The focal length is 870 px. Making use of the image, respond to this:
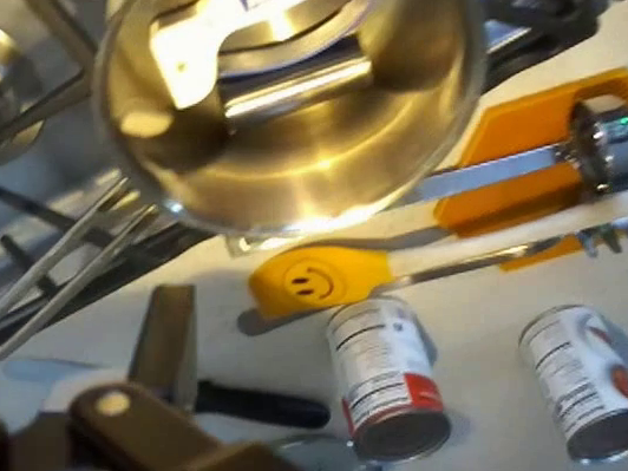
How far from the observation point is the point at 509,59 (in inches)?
20.95

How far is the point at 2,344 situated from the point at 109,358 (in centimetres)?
9.8

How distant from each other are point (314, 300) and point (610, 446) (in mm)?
274

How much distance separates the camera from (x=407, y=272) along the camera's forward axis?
67.4 centimetres

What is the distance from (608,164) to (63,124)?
35.6cm

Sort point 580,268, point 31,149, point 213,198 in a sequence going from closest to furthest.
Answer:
point 213,198, point 31,149, point 580,268

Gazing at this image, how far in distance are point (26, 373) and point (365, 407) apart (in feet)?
0.90

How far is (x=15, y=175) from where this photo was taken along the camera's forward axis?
0.56m

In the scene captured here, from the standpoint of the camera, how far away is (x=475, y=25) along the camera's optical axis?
15.71 inches

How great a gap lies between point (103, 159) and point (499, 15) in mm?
266

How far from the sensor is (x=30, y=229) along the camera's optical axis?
59.3cm

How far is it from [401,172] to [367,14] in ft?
0.28

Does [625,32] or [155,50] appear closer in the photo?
[155,50]

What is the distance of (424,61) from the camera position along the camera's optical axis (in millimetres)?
441

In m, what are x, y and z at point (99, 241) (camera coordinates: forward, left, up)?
(0.597, 0.150, -0.004)

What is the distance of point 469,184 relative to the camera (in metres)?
0.62

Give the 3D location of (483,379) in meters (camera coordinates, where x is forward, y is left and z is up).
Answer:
(0.823, -0.157, -0.135)

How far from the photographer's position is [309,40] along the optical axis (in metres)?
0.46

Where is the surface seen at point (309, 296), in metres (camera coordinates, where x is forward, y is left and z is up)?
(0.676, 0.004, -0.048)

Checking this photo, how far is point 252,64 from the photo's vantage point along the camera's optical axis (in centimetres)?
46.3

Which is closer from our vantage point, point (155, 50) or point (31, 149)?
point (155, 50)

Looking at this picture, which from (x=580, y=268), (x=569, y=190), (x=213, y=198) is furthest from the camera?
(x=580, y=268)
